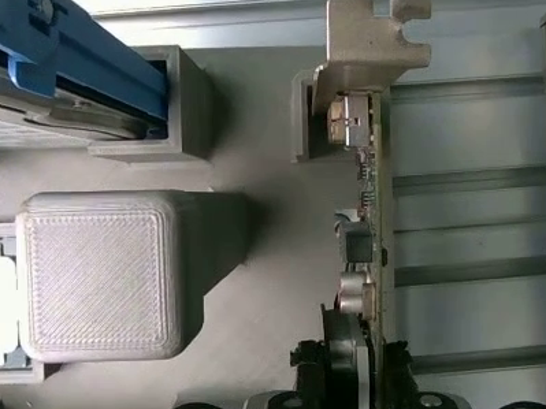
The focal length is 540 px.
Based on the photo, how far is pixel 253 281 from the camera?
233mm

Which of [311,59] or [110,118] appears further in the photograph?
[311,59]

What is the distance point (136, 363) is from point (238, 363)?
4.4 cm

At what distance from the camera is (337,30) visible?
120 mm

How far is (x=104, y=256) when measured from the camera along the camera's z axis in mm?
92

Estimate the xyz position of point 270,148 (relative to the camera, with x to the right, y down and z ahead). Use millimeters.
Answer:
(-1, -24, 231)

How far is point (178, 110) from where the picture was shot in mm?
193

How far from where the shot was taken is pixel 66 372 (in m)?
0.241

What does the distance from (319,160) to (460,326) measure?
3.75 inches

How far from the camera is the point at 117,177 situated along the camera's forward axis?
9.33 inches

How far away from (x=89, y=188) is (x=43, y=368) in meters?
0.075

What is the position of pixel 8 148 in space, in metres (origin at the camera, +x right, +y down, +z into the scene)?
(-0.106, -0.023, 0.228)

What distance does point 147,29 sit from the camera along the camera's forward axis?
241mm

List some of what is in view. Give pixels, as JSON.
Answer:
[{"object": "gpu", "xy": [372, 205]}]

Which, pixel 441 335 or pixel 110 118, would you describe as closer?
pixel 110 118

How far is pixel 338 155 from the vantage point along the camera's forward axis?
225 millimetres

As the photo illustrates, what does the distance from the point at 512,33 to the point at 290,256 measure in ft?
0.448
